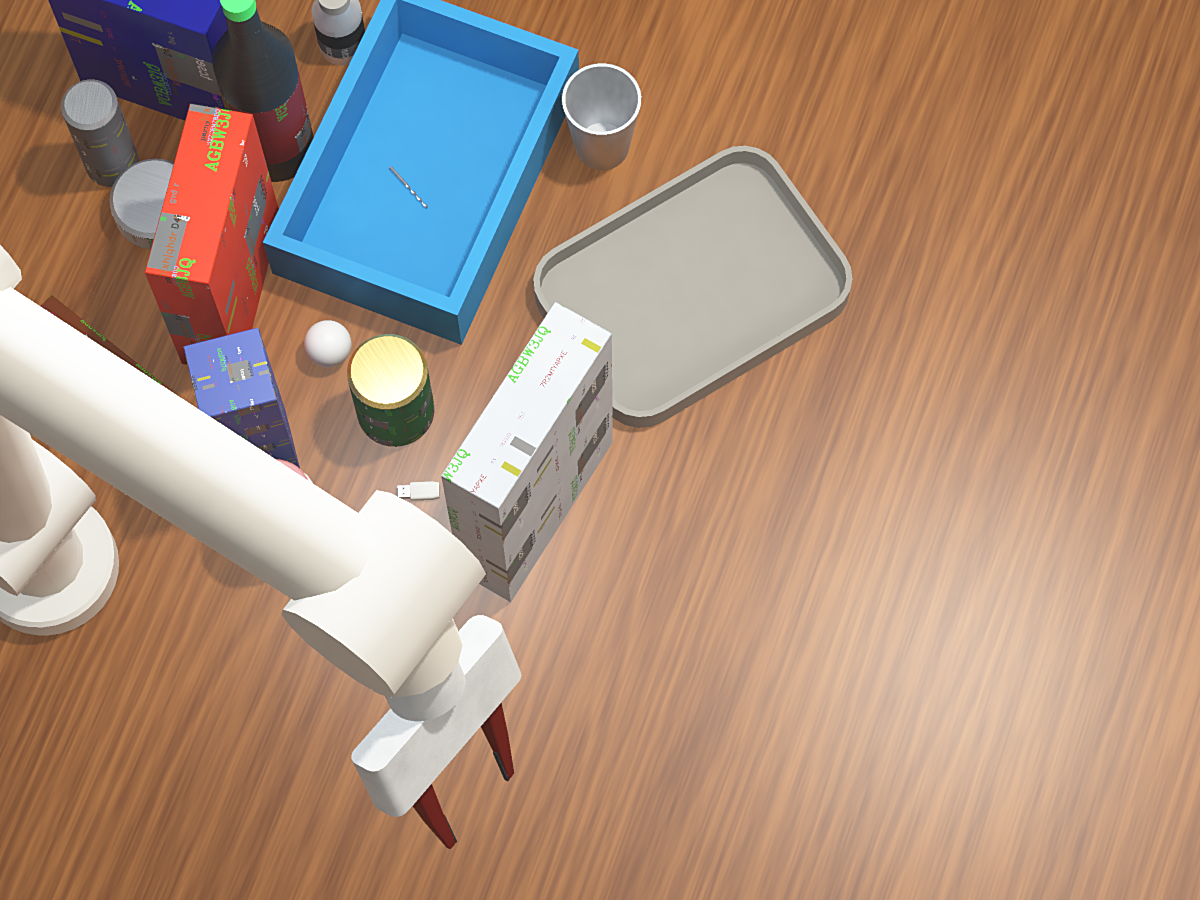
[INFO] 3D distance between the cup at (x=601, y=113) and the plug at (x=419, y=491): 0.42 m
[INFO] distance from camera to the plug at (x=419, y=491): 2.60 m
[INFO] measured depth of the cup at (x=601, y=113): 2.72 m
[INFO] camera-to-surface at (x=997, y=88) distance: 2.75 m
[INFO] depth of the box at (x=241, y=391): 2.42 m
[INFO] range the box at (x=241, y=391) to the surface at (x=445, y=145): 0.43 m
